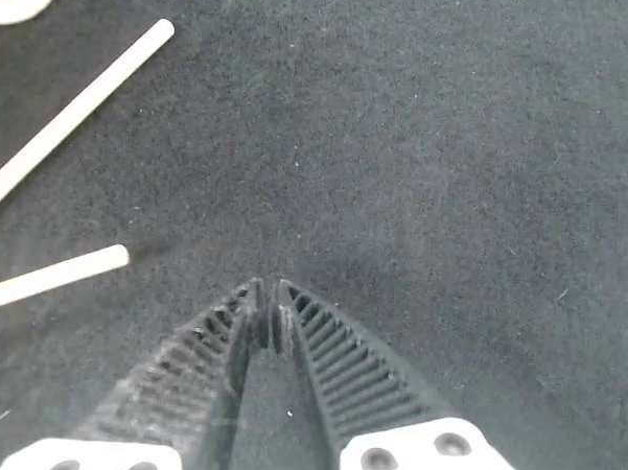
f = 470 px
The 3D distance between the point at x=452, y=276 and the point at x=423, y=19 comes to 0.10 m.
Relative to the camera, the point at x=454, y=248 sits at a depth of 0.17 m.
The point at x=423, y=19 appears at a camera distance of 0.18 m.
The 3D distance between the point at x=35, y=160 and the point at x=218, y=47 comes to 0.07 m.
